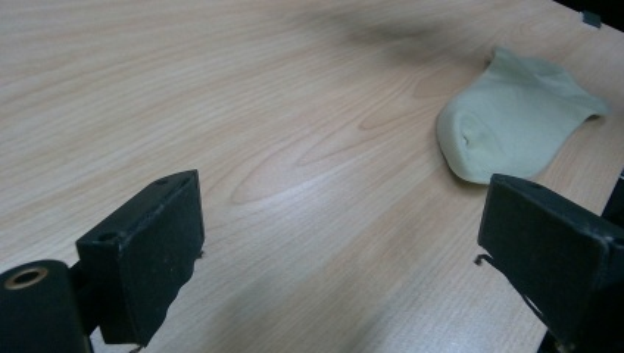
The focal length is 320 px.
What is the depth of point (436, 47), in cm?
27.4
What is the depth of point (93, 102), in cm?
16.6
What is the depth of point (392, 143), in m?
0.185
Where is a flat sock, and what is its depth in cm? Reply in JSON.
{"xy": [515, 133], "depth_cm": 20.7}
